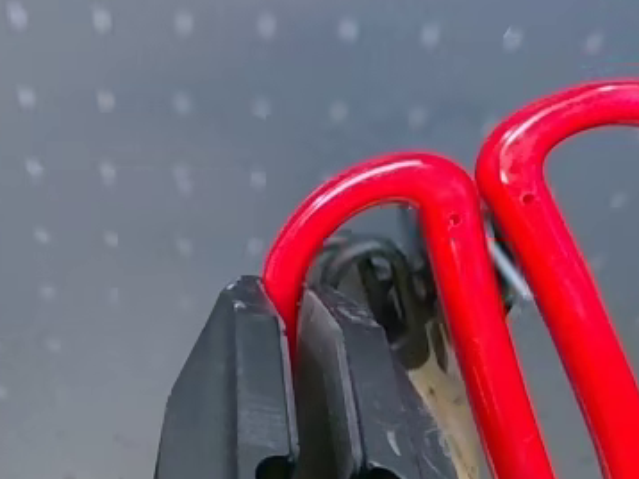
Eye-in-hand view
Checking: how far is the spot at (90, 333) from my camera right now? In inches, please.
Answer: 9.6 inches
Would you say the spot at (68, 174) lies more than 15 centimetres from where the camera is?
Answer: Yes
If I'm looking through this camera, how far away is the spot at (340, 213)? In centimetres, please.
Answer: 10.9 centimetres
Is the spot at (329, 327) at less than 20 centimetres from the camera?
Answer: Yes
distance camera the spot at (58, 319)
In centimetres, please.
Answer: 24.0 centimetres
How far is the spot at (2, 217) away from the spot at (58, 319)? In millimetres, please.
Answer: 43 millimetres
